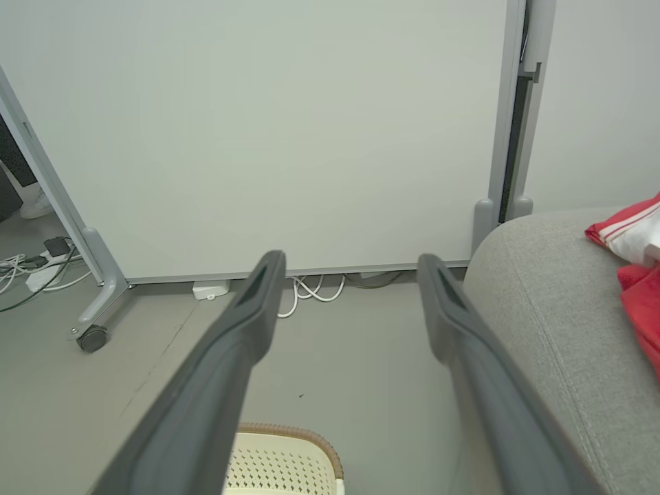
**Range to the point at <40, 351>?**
87.6 cm

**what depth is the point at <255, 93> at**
64.0 cm

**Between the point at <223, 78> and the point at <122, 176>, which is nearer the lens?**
the point at <223, 78>

